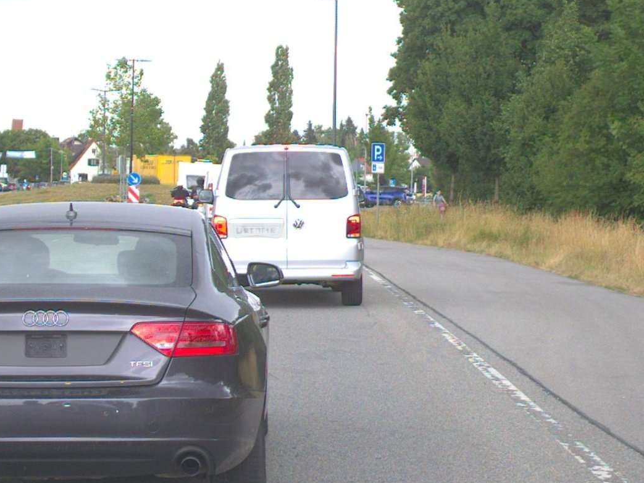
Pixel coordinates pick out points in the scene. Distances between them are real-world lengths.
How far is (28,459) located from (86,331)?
22.0 inches

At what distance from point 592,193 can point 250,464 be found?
4706 cm

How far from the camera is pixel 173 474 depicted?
8.63 metres

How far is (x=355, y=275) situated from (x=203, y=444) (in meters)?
16.4

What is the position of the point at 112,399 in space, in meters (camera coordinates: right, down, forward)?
(-0.85, 0.64, 8.61)

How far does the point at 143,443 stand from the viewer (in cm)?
853

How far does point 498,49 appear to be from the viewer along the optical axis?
74.2 metres

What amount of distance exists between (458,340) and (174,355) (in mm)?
11913

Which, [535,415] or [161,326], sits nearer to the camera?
[161,326]

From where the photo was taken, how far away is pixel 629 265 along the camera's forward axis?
38490 millimetres

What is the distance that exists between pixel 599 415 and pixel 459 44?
218 feet

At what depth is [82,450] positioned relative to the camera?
8.58 m

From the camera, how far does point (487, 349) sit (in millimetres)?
19382

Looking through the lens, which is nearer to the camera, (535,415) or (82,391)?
(82,391)

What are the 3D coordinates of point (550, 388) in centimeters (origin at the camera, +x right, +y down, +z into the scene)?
(169, 108, 1569)

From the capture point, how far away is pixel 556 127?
63957 mm

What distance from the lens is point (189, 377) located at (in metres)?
8.66

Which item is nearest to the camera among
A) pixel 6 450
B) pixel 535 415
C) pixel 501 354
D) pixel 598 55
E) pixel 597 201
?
pixel 6 450

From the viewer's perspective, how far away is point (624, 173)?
175ft

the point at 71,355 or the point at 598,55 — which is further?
the point at 598,55

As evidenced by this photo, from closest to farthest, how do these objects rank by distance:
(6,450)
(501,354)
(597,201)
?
(6,450)
(501,354)
(597,201)

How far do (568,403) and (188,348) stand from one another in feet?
21.4

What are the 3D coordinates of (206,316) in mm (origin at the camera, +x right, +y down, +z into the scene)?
(-474, 304, 8664)
